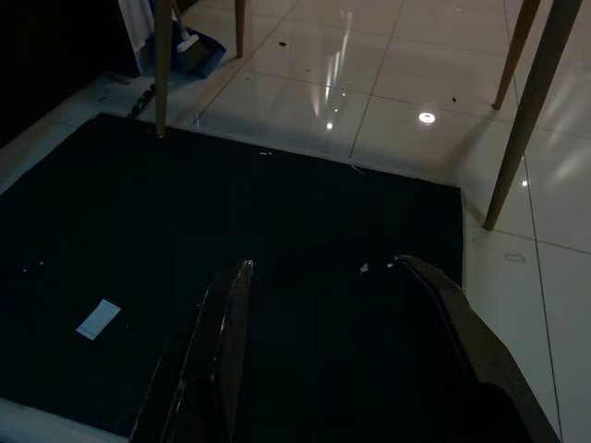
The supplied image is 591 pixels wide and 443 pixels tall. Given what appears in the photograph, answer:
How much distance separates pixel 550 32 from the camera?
2.372 ft

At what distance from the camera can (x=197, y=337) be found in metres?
0.075

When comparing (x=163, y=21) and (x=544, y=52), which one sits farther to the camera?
(x=163, y=21)

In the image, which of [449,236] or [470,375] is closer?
[470,375]

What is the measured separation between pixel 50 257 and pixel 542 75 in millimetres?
1196

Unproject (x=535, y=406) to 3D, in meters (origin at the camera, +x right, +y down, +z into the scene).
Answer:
(0.039, 0.031, 0.062)

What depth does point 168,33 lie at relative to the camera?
1.035 meters

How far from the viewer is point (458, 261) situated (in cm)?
93.6

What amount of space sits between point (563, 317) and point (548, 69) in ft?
1.776

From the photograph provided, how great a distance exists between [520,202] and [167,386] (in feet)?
3.955

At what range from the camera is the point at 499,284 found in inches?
35.57

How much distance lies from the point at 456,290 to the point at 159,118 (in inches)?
49.94

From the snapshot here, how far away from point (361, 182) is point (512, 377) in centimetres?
106.4

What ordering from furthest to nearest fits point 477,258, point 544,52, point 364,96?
1. point 364,96
2. point 477,258
3. point 544,52

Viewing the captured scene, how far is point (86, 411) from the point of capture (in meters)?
0.740

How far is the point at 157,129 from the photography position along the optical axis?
126.6cm

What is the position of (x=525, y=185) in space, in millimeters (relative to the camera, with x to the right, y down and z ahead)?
(678, -91, 1117)

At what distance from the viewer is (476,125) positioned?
1.308m

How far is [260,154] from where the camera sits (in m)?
1.199

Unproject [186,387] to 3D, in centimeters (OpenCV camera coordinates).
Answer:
(-1.9, 3.0, 6.7)

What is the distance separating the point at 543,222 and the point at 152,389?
1.186 m

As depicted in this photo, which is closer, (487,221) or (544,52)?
(544,52)

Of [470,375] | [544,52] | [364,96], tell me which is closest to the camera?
[470,375]
